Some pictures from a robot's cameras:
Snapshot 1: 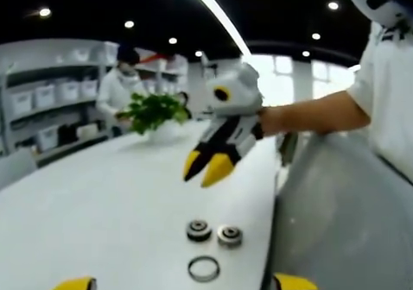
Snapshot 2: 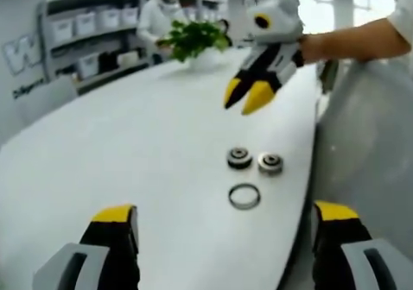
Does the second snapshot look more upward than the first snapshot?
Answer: No
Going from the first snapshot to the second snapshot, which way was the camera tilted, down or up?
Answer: Down
